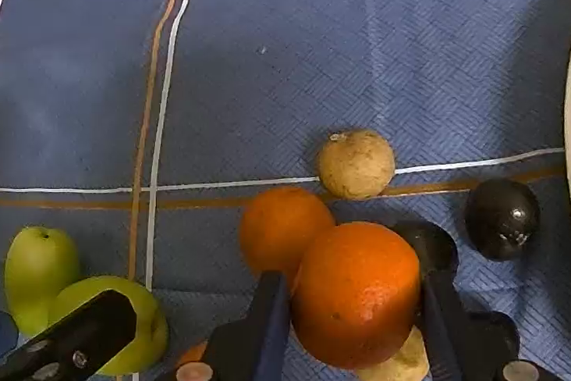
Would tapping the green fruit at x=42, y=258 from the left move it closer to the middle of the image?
yes
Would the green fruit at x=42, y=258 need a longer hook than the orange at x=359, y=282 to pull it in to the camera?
yes
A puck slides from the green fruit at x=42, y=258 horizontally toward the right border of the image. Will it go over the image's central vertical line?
yes
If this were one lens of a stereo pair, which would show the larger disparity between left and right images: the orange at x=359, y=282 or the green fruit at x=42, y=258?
the orange
